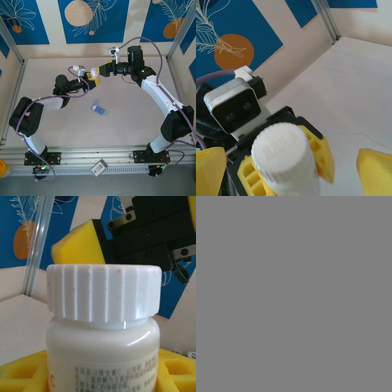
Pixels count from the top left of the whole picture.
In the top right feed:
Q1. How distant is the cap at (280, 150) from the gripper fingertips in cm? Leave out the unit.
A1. 1.2

